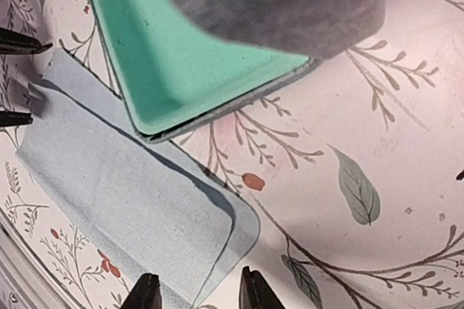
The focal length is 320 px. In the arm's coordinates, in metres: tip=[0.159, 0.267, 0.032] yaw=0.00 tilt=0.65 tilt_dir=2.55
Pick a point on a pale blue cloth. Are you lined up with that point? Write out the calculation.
Pale blue cloth: pixel (142, 200)
Going straight down, the gripper lands at: (234, 253)
Gap right in the picture: about -0.042 m
Gap up in the picture: about 0.014 m
Picture right, in the arm's axes = (cos(yaw), sin(yaw)) = (cos(0.00), sin(0.00)) = (1.000, 0.000)
Picture up, in the arm's axes = (-sin(yaw), cos(yaw)) = (0.000, 1.000)
Move = gap right * picture right + gap up * picture up = -0.042 * (1.000, 0.000) + 0.014 * (0.000, 1.000) = (-0.042, 0.014) m
New position = tip + move = (0.159, 0.267) + (-0.042, 0.014) = (0.117, 0.281) m
Distance to move = sqrt((-0.042)^2 + 0.014^2) = 0.044 m
Lined up (within 0.02 m)? 0.044 >= 0.02, so no
